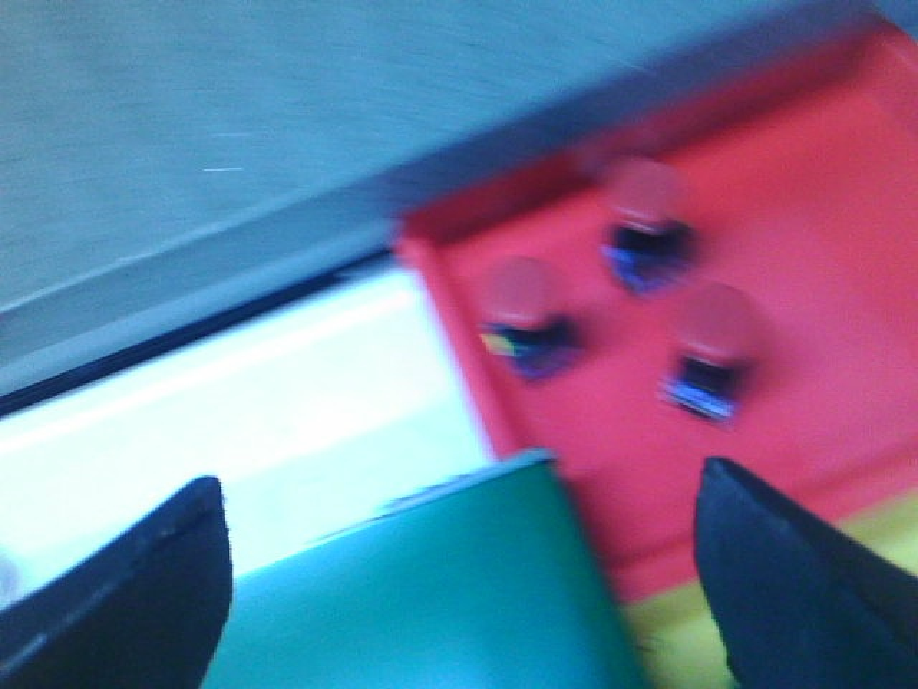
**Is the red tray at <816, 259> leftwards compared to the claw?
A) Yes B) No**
B

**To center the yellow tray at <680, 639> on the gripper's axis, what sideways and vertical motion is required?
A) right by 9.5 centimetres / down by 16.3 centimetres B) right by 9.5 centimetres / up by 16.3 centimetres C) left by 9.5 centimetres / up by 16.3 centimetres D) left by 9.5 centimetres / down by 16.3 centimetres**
A

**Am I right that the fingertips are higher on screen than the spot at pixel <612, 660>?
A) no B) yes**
B

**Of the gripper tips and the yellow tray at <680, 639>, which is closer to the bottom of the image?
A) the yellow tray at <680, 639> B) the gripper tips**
A

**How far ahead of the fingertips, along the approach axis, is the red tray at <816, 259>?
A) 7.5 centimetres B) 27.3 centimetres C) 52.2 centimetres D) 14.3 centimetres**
B

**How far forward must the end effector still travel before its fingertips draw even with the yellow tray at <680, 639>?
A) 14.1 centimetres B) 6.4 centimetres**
A

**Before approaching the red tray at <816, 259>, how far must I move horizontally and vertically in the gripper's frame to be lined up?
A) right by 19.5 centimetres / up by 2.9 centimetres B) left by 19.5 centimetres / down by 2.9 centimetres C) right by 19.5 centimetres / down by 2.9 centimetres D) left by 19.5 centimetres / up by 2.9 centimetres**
C

